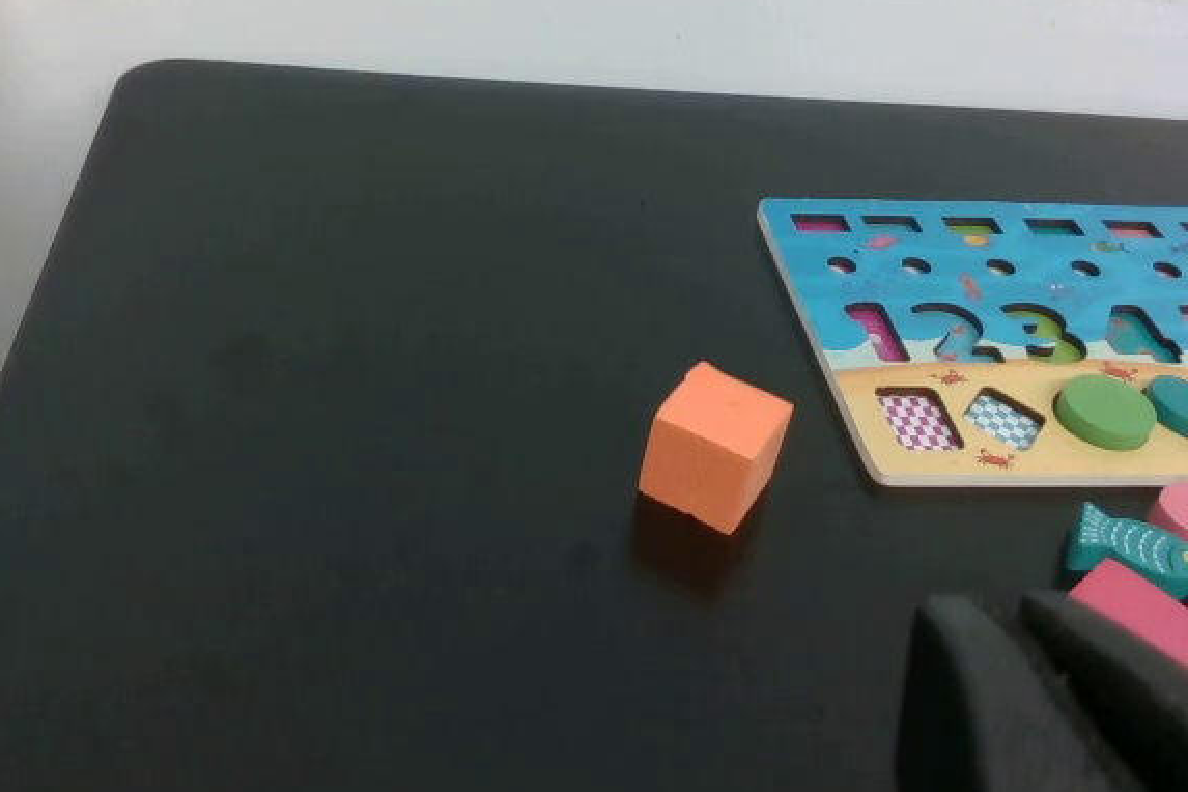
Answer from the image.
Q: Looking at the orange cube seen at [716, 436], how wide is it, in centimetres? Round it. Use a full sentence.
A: The width of the orange cube seen at [716, 436] is 4cm.
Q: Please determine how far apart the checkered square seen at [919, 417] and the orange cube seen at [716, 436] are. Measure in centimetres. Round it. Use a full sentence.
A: The straight-line distance between the checkered square seen at [919, 417] and the orange cube seen at [716, 436] is 10cm.
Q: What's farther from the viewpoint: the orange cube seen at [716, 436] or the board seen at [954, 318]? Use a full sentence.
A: Of the orange cube seen at [716, 436] and the board seen at [954, 318], the one farther from the camera is the board.
